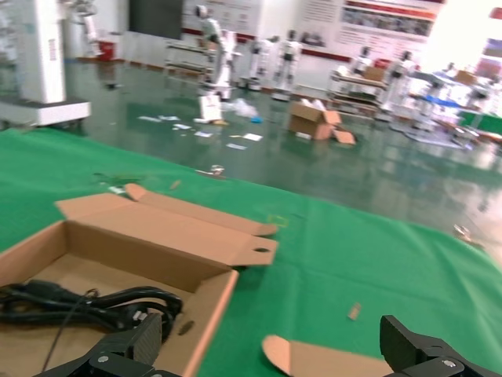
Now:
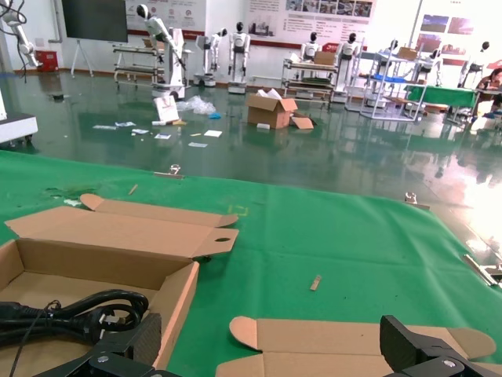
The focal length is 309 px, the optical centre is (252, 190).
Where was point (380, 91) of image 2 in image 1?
[429, 113]
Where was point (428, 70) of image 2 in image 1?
[485, 97]
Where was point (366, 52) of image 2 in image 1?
[419, 71]
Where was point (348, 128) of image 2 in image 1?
[390, 147]
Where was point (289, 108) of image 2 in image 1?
[331, 121]
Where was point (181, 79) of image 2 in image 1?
[227, 80]
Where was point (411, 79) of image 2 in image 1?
[465, 105]
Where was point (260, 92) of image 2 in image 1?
[304, 101]
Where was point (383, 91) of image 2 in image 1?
[433, 114]
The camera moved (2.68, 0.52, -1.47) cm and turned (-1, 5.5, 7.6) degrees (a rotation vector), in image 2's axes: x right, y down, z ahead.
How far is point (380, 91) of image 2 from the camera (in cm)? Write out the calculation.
Same point in image 1: (429, 113)
Lens distortion: small
Without the rotation = (429, 113) rotated by (1, -5.5, -7.6) degrees = (381, 91)
Shift in x = 381 - 380 = 1 px, too small to triangulate
Estimated depth ~ 517.1 cm
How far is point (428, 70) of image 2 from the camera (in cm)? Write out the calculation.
Same point in image 1: (485, 97)
Lens distortion: small
Without the rotation = (485, 97) rotated by (1, -5.5, -7.6) degrees = (429, 71)
Shift in x = 429 - 428 = 1 px, too small to triangulate
Estimated depth ~ 506.5 cm
